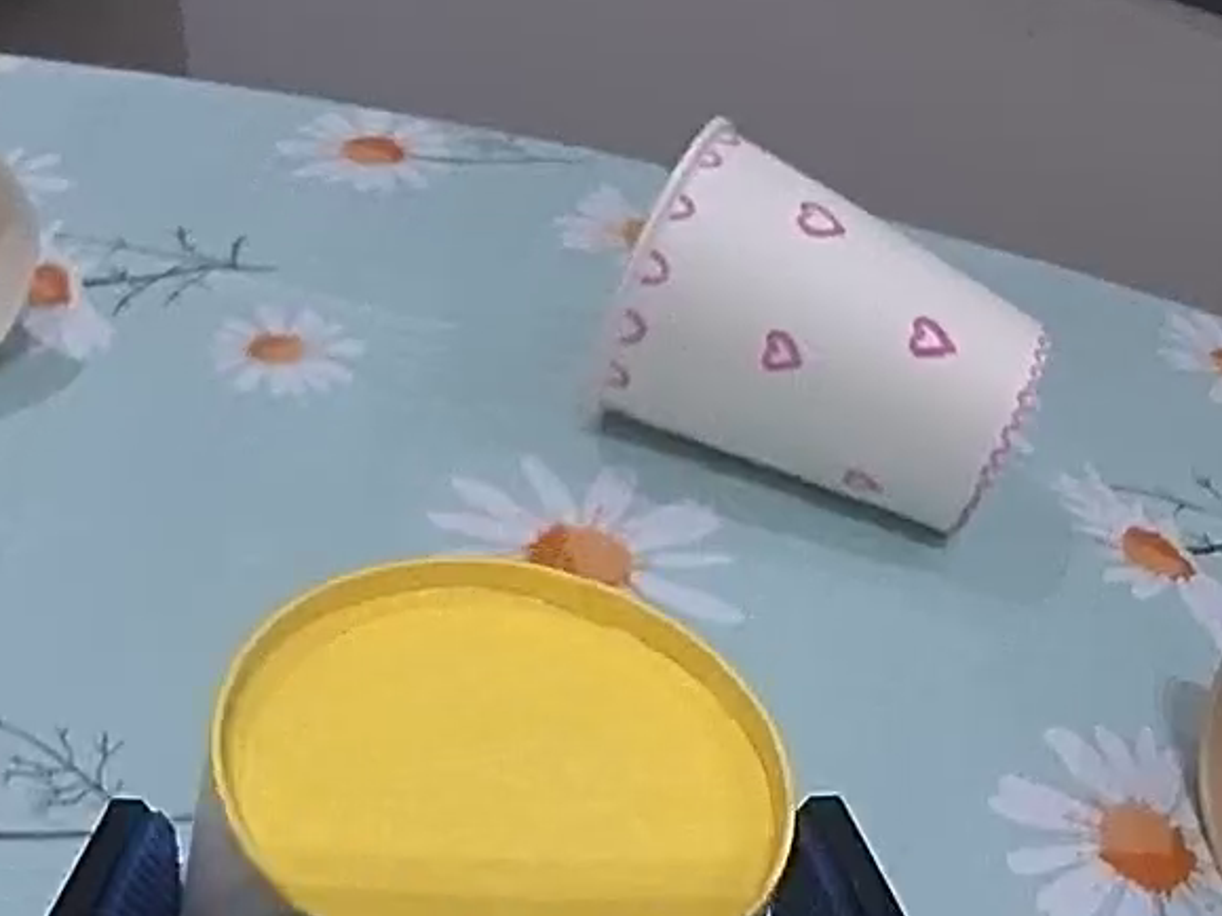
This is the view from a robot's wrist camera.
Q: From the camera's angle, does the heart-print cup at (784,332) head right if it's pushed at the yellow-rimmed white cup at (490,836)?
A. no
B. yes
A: A
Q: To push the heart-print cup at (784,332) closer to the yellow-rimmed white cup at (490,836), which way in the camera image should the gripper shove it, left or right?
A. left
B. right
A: A
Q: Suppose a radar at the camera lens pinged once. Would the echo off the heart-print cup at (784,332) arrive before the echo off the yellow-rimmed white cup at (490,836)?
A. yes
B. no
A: B
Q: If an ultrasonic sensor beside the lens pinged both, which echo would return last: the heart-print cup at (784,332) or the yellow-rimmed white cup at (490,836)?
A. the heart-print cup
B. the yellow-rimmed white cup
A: A
